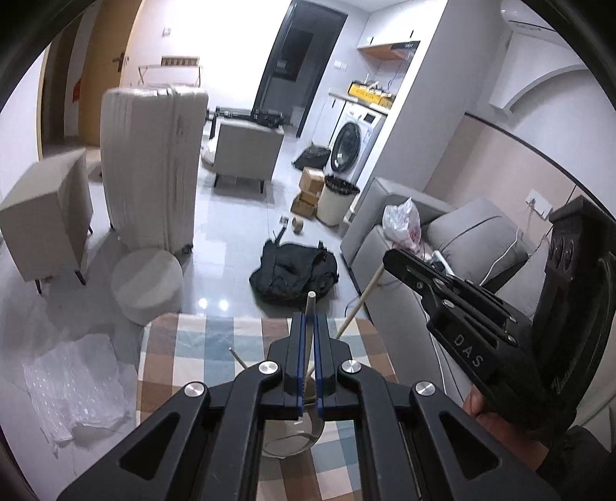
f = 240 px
sensor-to-round utensil holder at (x=287, y=443) distance:
0.268 meters
sensor-to-white suitcase at (x=152, y=170) distance:
0.607 meters
the black bag at (x=293, y=270) camera distance:
1.079 meters
the grey sofa at (x=474, y=239)/point (x=434, y=148) closer to camera:
the grey sofa at (x=474, y=239)
camera-to-checked tablecloth at (x=185, y=347) distance:
0.416 meters
distance from camera to point (x=278, y=161):
2.264 meters
closest to lens, the round stool at (x=148, y=285) or point (x=363, y=81):
the round stool at (x=148, y=285)
